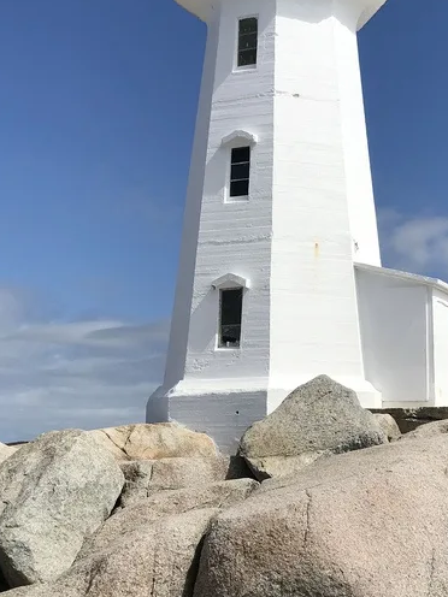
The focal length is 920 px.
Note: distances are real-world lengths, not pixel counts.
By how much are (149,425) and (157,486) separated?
388 centimetres

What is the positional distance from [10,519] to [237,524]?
3.73m

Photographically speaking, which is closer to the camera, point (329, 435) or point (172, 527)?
point (172, 527)

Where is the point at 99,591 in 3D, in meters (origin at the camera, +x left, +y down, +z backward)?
(1.25, 2.97, -9.59)

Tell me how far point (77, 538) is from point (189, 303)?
29.8 feet

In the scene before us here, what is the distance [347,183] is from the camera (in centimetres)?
2070

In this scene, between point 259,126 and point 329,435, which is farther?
point 259,126

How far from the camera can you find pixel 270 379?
19052 millimetres

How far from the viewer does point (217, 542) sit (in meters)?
9.28

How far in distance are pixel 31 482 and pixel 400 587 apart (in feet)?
18.2

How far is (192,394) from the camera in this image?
64.2ft

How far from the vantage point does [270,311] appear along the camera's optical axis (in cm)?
1957

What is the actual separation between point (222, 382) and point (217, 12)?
9150 mm

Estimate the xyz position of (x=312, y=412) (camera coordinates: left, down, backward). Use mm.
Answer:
(-1398, 1778, -14398)

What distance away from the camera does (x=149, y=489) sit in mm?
13421

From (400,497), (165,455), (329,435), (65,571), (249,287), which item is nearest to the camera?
(400,497)

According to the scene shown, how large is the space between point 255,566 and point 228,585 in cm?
34

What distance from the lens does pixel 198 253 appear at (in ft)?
68.2

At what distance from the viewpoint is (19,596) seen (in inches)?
418

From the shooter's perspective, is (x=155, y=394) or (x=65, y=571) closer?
(x=65, y=571)

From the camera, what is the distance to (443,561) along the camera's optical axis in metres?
8.64

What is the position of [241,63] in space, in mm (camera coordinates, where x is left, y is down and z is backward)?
(-422, -5582, -21589)

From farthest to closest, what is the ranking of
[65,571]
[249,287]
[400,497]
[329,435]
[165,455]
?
[249,287]
[165,455]
[329,435]
[65,571]
[400,497]
